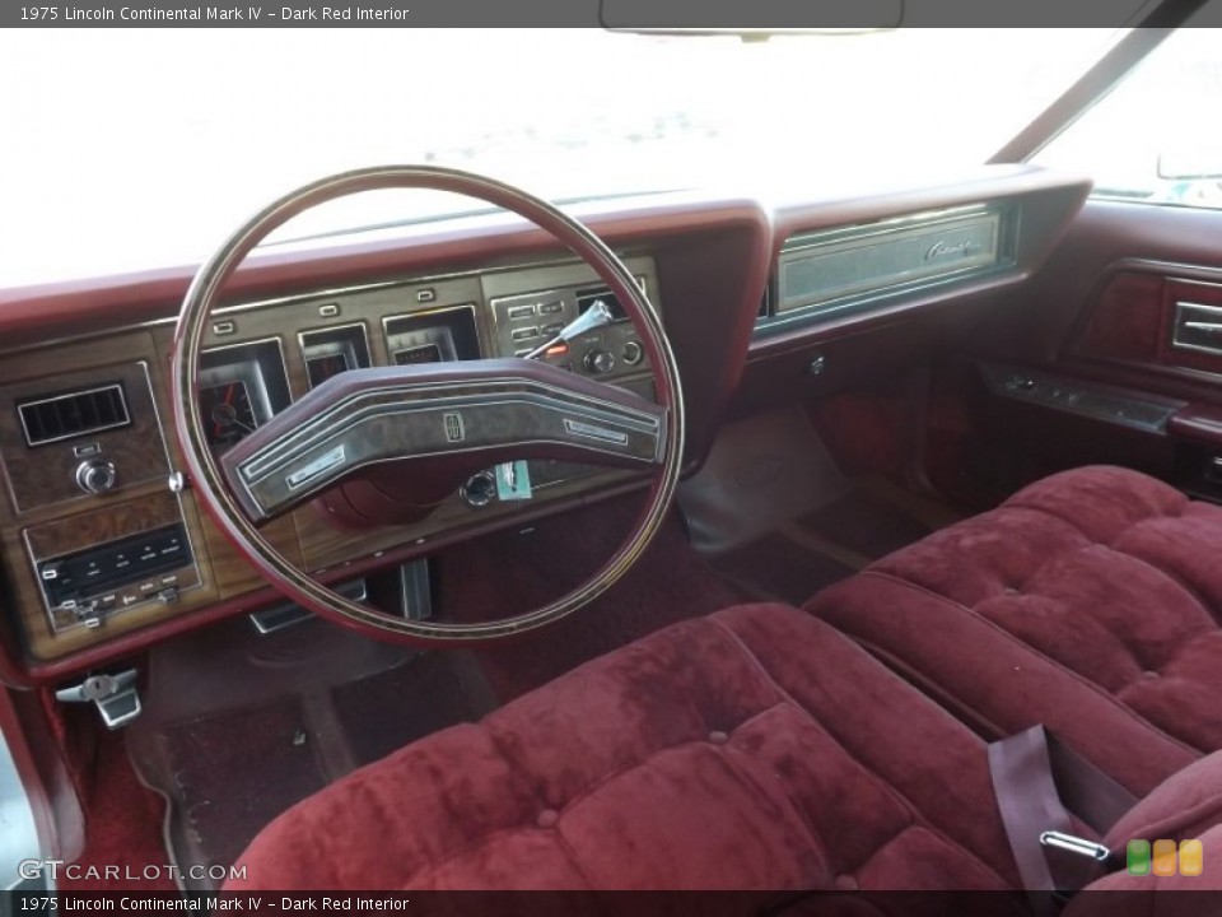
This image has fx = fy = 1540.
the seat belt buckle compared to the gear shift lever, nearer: the seat belt buckle
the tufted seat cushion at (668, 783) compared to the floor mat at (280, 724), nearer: the tufted seat cushion
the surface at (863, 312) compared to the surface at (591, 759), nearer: the surface at (591, 759)
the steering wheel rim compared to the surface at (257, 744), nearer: the steering wheel rim
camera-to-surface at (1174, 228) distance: 187 cm
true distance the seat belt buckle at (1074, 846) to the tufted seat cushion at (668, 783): 30 cm
